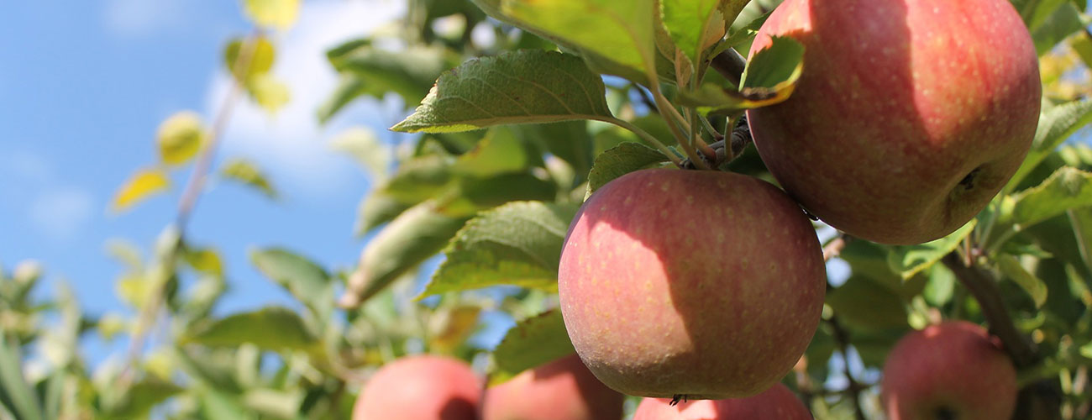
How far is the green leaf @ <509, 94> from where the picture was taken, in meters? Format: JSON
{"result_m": 0.388}
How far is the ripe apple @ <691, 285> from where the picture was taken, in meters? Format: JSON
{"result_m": 0.362}
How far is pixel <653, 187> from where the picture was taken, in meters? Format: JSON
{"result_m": 0.376}
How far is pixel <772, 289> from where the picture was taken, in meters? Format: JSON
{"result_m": 0.363}
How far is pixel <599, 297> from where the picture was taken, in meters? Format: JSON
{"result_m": 0.374}
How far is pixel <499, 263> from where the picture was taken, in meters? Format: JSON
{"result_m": 0.489}
